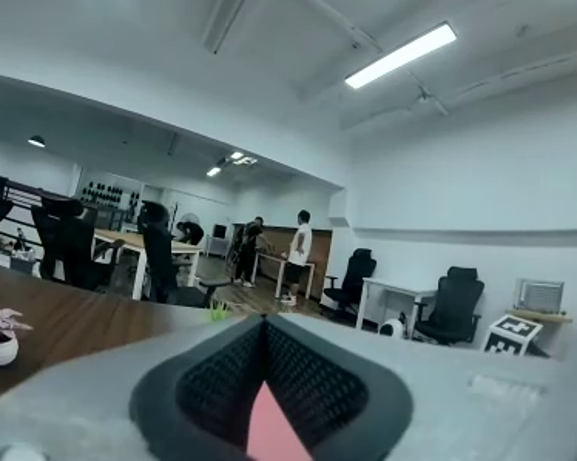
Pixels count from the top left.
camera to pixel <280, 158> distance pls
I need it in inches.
121.6 in
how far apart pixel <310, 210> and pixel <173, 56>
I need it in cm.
366.3 cm
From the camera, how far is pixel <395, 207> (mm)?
3172 mm
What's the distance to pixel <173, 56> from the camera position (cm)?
214.3 cm
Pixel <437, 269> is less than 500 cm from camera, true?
yes
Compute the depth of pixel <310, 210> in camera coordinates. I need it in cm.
477.8 cm
